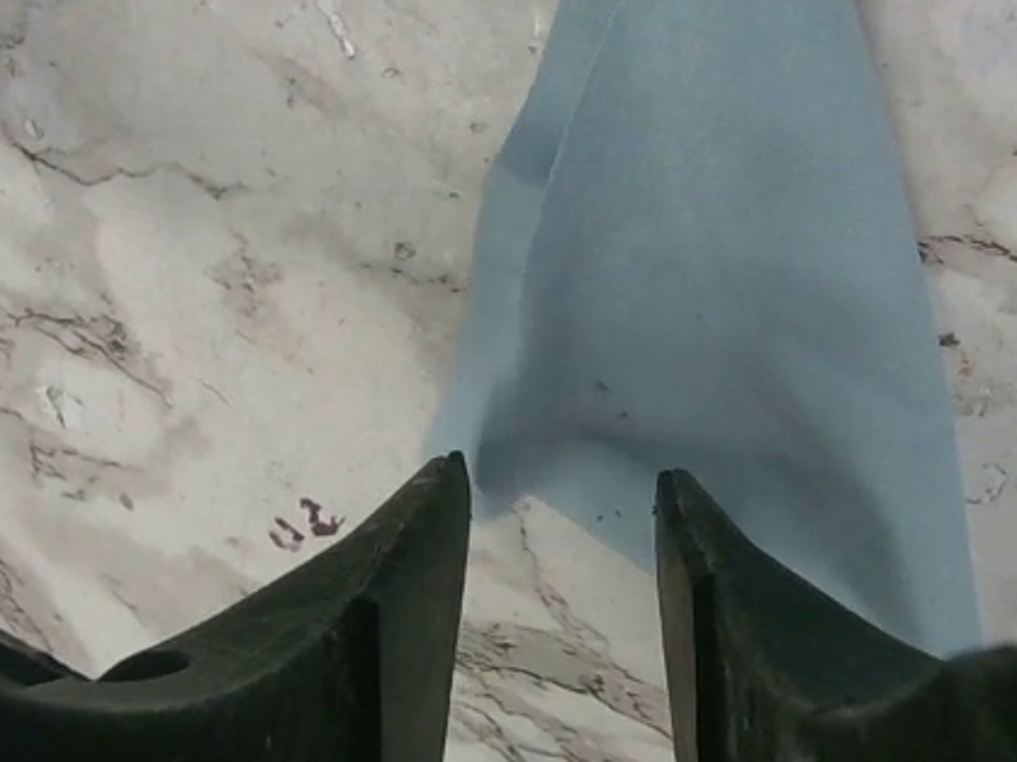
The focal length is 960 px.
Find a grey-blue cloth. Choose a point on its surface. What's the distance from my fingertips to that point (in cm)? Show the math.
Where the fingertips would meet: at (558, 490), depth: about 14.9 cm
Grey-blue cloth: at (699, 298), depth: about 15.1 cm
Ahead = object depth - fingertip depth = 15.1 - 14.9 = 0.2 cm
Right of the fingertips: about 2.2 cm
Down from the fingertips: about -3.0 cm
Straight-line distance = sqrt(ahead^2 + right^2 + down^2) = sqrt(0.2^2 + 2.2^2 + (-3.0)^2) = 3.7 cm
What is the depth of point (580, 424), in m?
0.17
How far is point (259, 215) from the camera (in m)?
0.17
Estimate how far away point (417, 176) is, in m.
0.16
